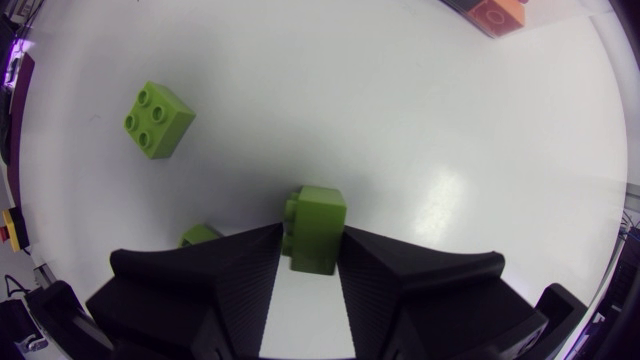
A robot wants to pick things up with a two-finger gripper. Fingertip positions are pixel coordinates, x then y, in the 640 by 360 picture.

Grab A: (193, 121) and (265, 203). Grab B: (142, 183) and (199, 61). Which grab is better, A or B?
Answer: B

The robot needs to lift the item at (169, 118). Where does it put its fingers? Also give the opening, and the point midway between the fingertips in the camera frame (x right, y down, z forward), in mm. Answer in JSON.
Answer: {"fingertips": [[162, 186], [168, 58]], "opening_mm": 77, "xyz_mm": [-87, -28, 110]}

